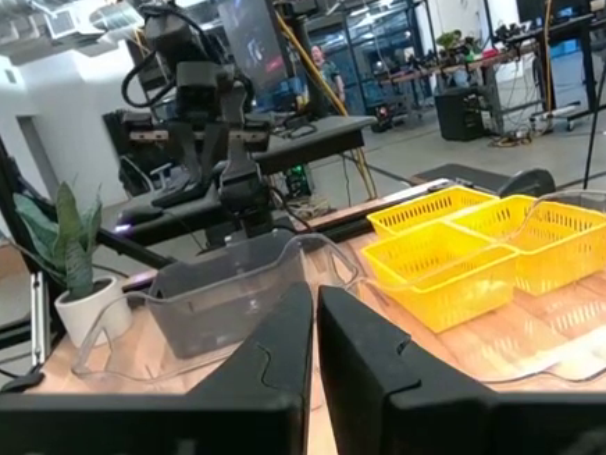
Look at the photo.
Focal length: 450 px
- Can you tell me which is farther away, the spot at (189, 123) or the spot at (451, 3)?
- The spot at (451, 3)
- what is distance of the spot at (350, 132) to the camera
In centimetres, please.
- Approximately 117.5 centimetres
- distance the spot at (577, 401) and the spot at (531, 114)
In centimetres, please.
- Approximately 454.4 centimetres
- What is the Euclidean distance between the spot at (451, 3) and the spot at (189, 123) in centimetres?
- Approximately 451.9 centimetres
